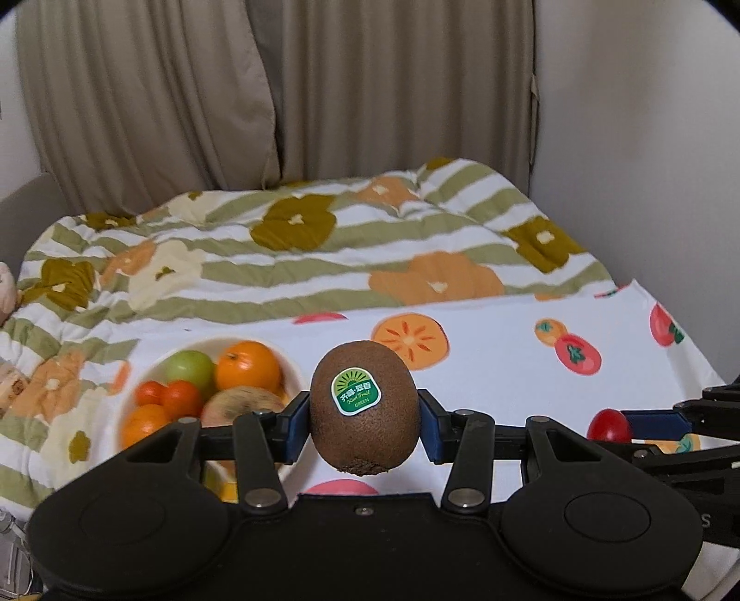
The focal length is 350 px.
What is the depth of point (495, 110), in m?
1.151
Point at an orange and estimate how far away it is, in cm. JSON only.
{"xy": [415, 336], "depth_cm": 37.7}
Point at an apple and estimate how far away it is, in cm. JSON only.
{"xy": [191, 366], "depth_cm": 29.2}
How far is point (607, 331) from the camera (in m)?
0.360
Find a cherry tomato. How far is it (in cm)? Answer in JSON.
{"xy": [610, 424], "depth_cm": 15.3}
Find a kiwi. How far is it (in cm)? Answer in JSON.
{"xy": [363, 431], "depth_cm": 12.2}
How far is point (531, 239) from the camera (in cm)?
85.2
